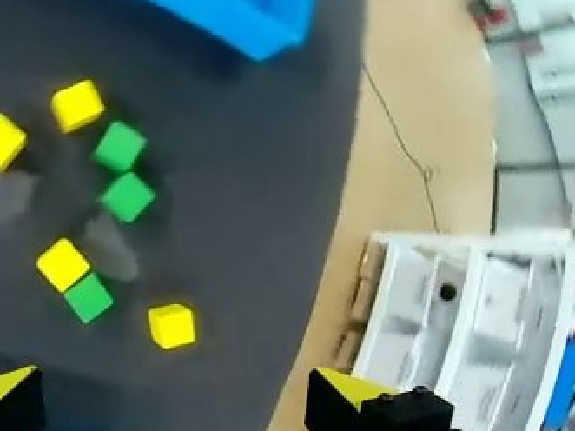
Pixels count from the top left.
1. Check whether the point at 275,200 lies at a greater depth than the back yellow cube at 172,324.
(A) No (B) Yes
(B) Yes
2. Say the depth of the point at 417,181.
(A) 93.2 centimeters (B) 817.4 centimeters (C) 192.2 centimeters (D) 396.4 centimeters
(C) 192.2 centimeters
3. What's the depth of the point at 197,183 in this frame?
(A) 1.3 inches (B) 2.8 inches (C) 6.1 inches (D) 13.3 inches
(D) 13.3 inches
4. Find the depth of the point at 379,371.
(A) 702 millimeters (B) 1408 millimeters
(B) 1408 millimeters
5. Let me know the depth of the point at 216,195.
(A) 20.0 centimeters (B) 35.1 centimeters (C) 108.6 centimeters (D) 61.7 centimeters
(B) 35.1 centimeters
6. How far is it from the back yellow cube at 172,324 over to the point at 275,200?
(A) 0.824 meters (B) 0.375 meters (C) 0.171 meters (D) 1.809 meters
(C) 0.171 meters
